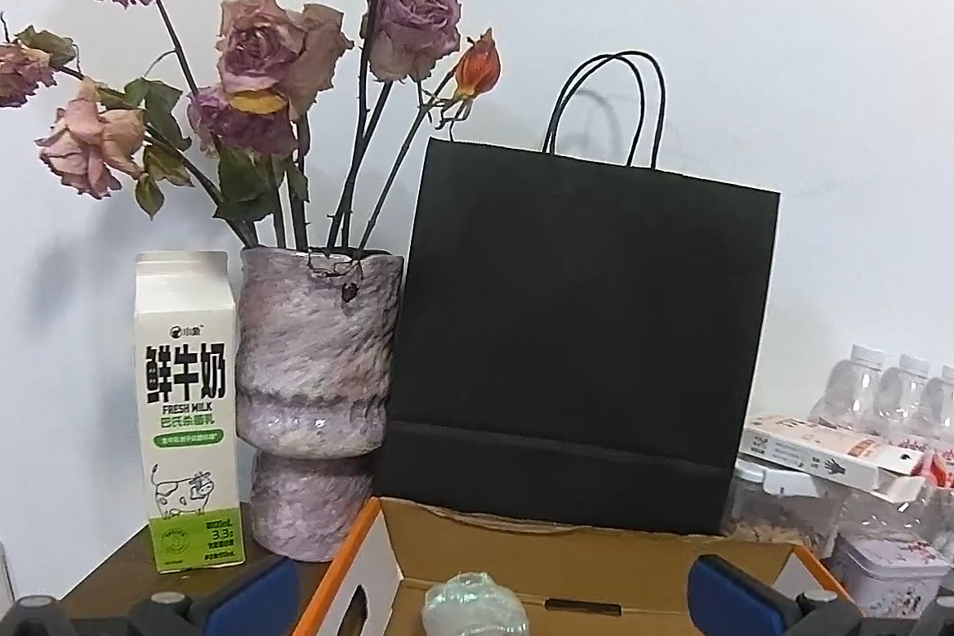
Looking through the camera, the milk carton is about 0.374 m away.
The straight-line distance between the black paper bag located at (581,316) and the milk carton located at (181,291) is 0.276 m.
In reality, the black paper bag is 0.249 m wide.
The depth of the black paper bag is 0.408 m.
